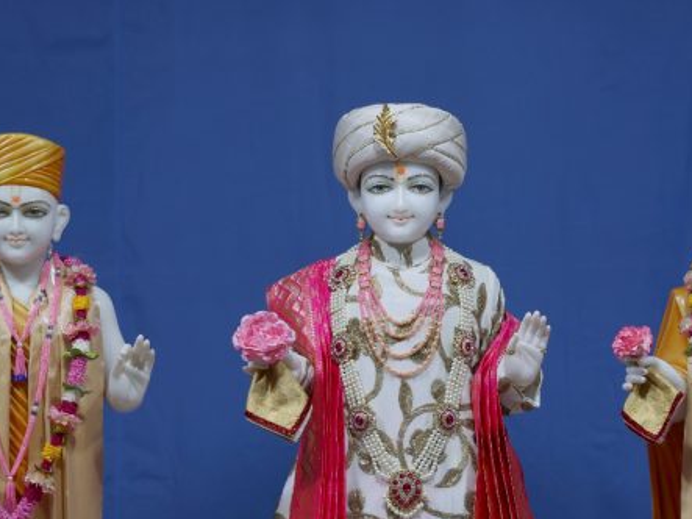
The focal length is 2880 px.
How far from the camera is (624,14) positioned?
805cm

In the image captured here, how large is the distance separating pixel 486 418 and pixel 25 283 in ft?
3.82

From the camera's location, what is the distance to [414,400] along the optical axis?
6.94 metres

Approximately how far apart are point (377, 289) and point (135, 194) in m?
1.21

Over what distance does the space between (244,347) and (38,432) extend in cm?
54

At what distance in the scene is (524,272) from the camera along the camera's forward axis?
8017 millimetres

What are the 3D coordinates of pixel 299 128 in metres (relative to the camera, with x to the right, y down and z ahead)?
(-0.13, -0.36, 8.00)

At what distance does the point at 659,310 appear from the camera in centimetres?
805

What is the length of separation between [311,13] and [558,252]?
0.96m

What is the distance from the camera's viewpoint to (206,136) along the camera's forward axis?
26.2 feet

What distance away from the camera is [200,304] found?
8.00 meters

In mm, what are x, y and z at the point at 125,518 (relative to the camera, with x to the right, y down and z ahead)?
(-613, 719, 7997)

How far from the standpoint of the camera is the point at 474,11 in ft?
26.5

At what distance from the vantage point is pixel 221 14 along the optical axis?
8005 mm

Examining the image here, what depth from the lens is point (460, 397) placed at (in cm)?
696

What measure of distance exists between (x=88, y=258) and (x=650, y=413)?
1.89 meters

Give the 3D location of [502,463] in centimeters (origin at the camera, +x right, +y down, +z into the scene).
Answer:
(38, 50, 697)

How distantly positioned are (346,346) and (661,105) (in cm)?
152
